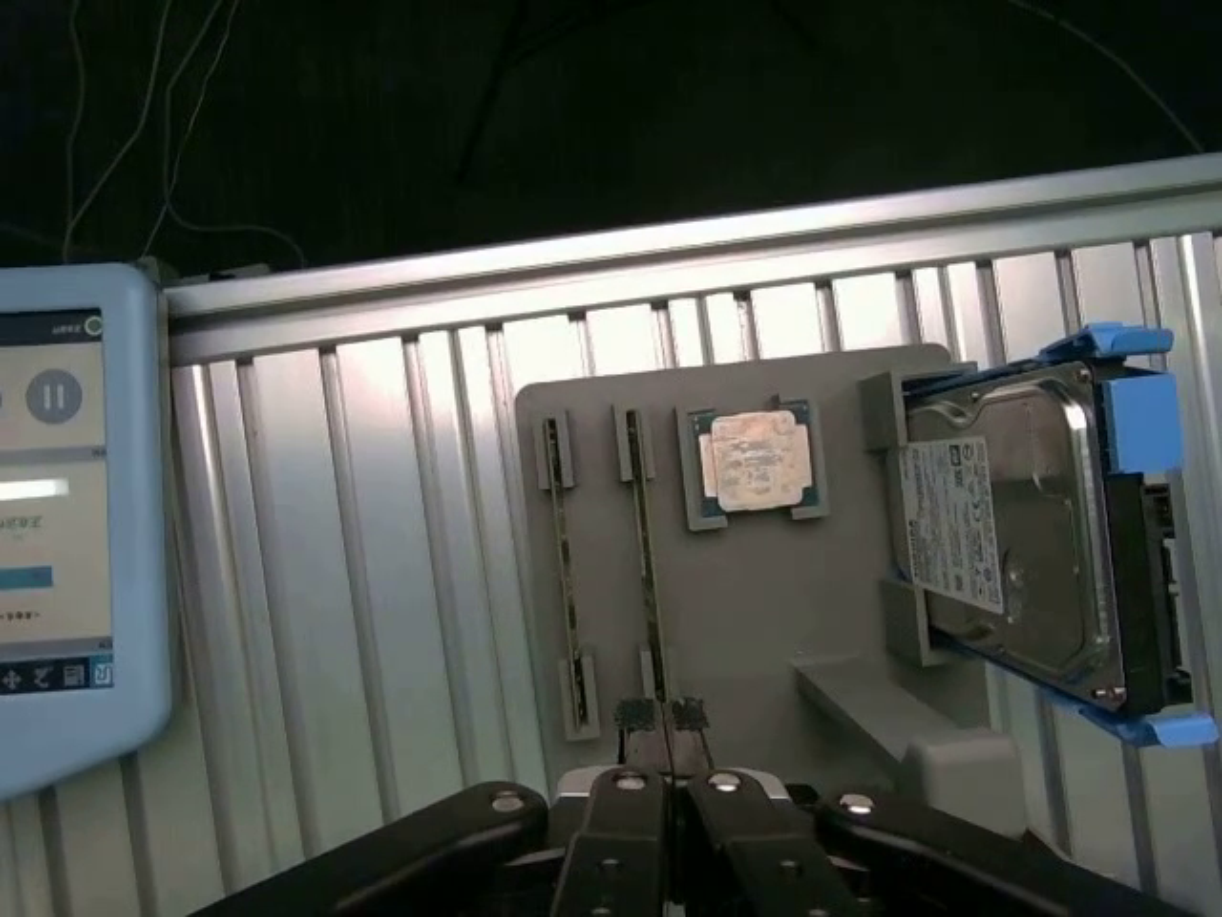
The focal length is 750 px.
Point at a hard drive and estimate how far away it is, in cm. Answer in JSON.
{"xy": [1066, 602], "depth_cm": 22.1}
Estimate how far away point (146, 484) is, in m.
0.32
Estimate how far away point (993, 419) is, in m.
0.25
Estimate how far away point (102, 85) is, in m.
1.20
